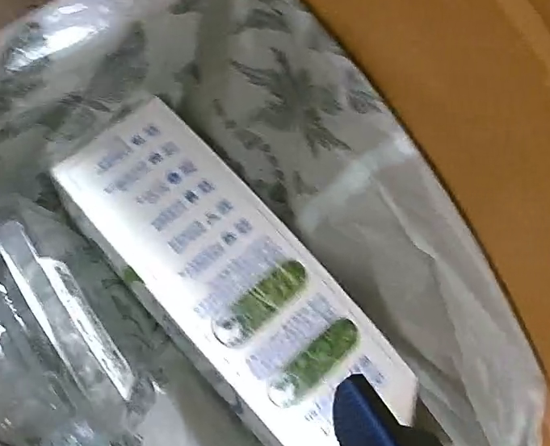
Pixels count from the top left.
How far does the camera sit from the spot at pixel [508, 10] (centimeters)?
14.8
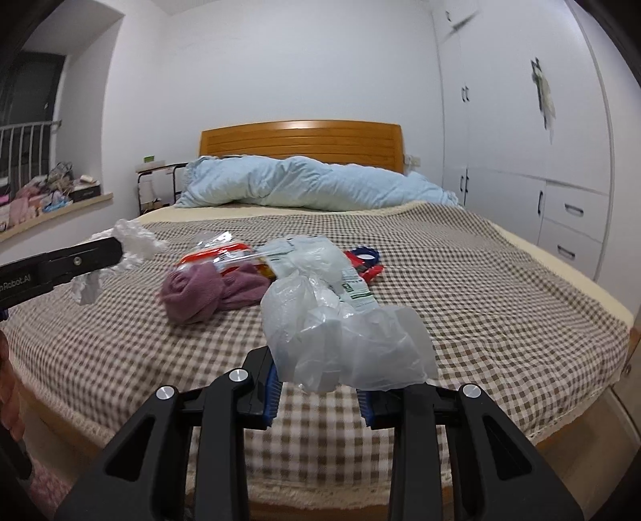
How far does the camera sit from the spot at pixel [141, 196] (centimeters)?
162.7
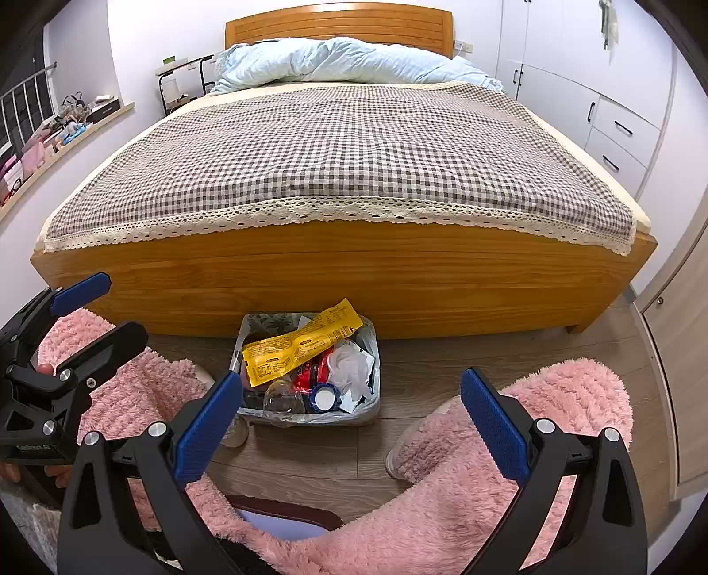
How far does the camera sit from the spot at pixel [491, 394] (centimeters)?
9.0
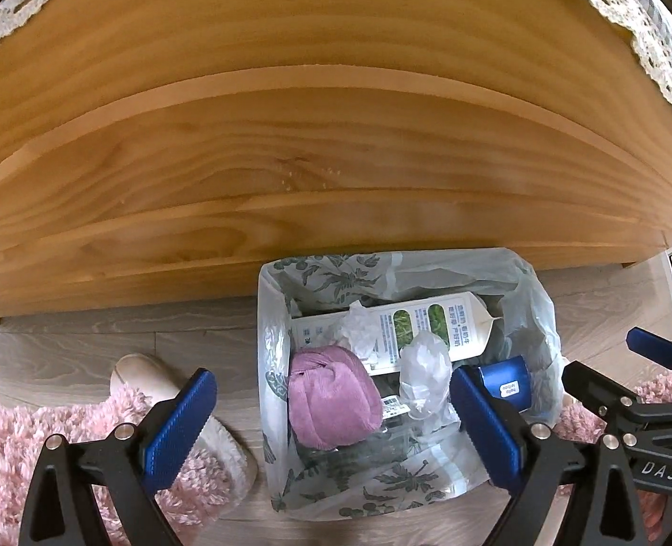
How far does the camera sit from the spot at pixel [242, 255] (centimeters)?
22.3
